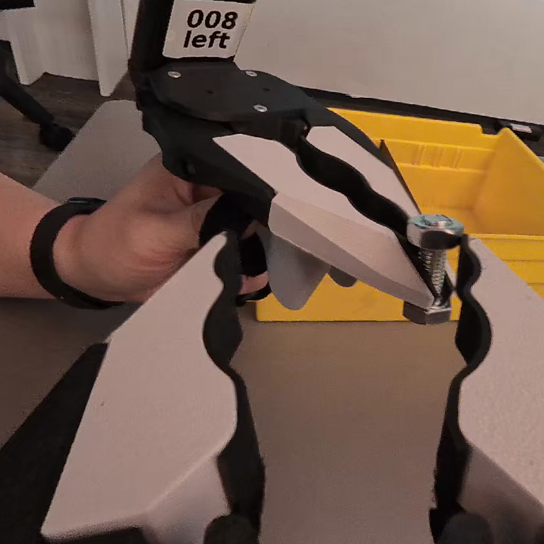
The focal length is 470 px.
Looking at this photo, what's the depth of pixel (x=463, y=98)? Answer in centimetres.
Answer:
276.7 centimetres
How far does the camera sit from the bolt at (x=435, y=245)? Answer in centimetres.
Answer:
14.2 centimetres
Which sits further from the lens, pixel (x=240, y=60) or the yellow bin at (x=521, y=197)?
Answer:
Pixel (x=240, y=60)
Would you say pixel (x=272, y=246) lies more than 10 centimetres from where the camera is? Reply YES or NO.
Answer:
YES
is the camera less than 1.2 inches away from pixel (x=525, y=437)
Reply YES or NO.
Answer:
NO
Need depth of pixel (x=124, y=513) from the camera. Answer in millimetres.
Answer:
66 millimetres
